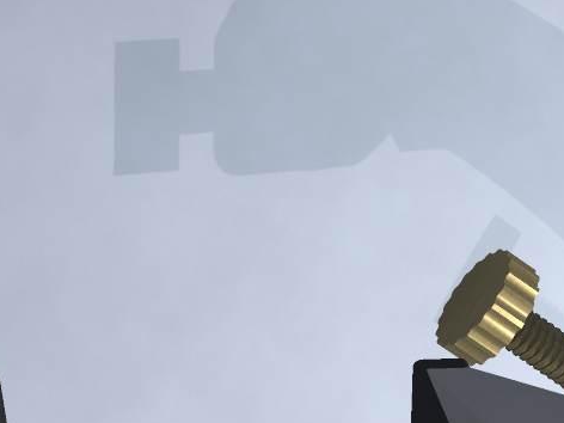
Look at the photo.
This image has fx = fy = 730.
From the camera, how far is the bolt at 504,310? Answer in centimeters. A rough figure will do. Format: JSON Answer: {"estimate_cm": 28}
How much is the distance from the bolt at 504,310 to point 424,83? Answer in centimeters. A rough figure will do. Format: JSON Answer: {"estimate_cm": 11}
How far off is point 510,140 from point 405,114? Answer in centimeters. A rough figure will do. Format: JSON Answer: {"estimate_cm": 5}
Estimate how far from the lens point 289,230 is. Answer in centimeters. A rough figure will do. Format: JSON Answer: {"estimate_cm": 32}
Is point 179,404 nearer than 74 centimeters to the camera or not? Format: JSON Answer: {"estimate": true}
